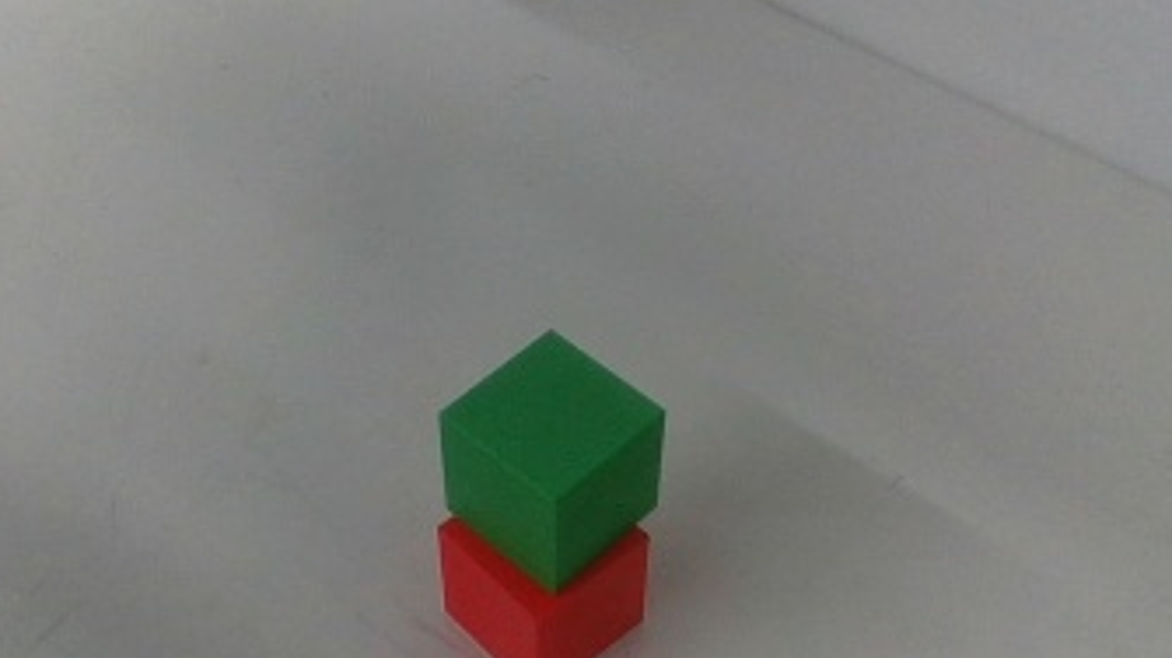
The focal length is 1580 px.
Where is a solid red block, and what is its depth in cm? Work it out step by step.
Pixel: (540, 631)
Opposite edges: (445, 606), (640, 617)
Size in pixels = sqrt((640 - 445)^2 + (617 - 606)^2) = 195 px
Real size: about 6.7 cm
Depth = focal length * real size / size in pixels = 1580 * 6.7 / 195 = 54.3 cm
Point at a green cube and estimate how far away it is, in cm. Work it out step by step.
Pixel: (547, 428)
Opposite edges: (470, 388), (631, 522)
Size in pixels = sqrt((631 - 470)^2 + (522 - 388)^2) = 209 px
Real size: about 6.7 cm
Depth = focal length * real size / size in pixels = 1580 * 6.7 / 209 = 50.7 cm
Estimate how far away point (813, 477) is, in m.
0.60
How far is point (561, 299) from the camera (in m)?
0.65
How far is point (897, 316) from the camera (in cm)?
65.4
